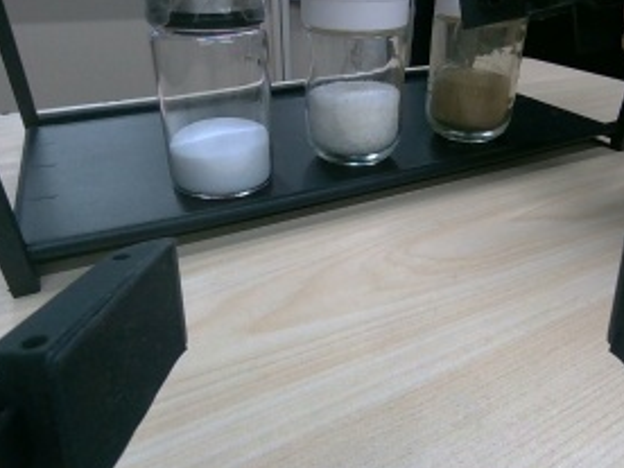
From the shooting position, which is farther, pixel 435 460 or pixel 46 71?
pixel 46 71

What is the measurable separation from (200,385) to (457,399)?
0.087 meters

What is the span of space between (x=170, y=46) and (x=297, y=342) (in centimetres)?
14.5

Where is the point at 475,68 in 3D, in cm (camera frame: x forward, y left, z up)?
(29.6, -10.3, 10.3)

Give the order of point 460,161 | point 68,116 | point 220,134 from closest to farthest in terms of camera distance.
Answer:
point 220,134, point 460,161, point 68,116

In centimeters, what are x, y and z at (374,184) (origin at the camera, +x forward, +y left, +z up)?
(27.5, -3.6, 2.8)

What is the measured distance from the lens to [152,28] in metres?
0.232

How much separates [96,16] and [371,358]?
1.551m

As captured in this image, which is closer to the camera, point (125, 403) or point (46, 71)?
point (125, 403)

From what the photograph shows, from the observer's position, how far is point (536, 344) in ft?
0.591

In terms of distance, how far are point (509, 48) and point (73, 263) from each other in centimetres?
27.2

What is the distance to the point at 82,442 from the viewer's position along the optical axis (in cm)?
6.9

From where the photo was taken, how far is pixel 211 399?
16.6cm

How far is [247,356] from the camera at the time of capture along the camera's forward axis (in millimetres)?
182

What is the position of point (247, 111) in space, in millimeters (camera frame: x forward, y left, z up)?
(248, 32, 61)

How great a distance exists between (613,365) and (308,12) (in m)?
0.217

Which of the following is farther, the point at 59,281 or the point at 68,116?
the point at 68,116

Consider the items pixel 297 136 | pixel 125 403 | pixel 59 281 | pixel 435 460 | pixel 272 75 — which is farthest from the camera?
pixel 272 75

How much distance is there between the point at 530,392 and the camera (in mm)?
161

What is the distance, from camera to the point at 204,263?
234mm

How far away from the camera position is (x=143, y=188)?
28.1 centimetres

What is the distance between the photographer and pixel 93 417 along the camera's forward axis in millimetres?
71

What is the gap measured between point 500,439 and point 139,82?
5.339 feet
